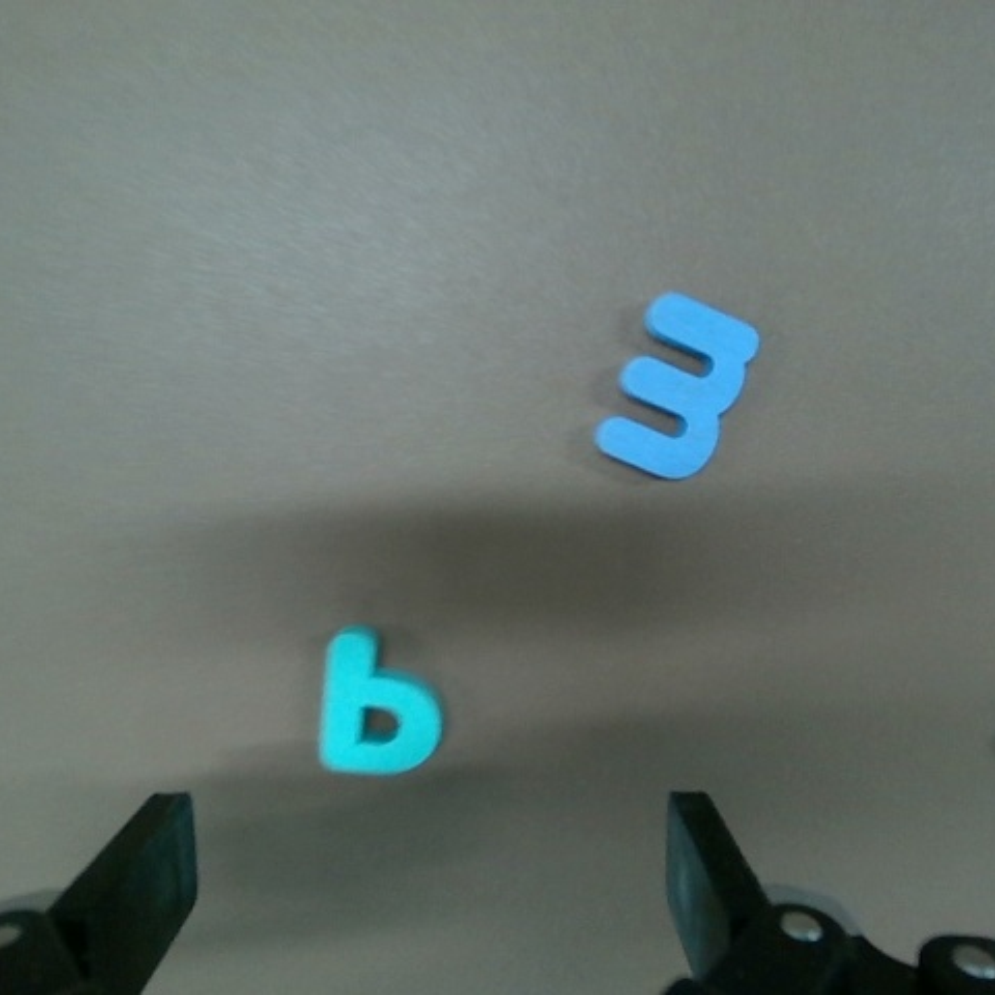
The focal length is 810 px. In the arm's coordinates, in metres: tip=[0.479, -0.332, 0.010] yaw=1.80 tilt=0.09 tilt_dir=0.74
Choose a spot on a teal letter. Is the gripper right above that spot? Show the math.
Teal letter: pixel (355, 685)
Where the gripper would land: (434, 763)
Offset right in the image ≈ -0.016 m
Offset up in the image ≈ 0.022 m
Image right, in the arm's axes = (cos(yaw), sin(yaw)) = (cos(1.80), sin(1.80)) = (-0.227, 0.974)
Image up, in the arm's axes = (-sin(yaw), cos(yaw)) = (-0.974, -0.227)
Move = offset right × image right + offset up × image up = -0.016 × (-0.227, 0.974) + 0.022 × (-0.974, -0.227) = (-0.018, -0.021) m
Target = tip + move = (0.479, -0.332) + (-0.018, -0.021) = (0.461, -0.353) m
Distance to move = √((-0.018)² + (-0.021)²) = 0.028 m
Lined up (within 0.02 m)? 0.028 ≥ 0.02, so no
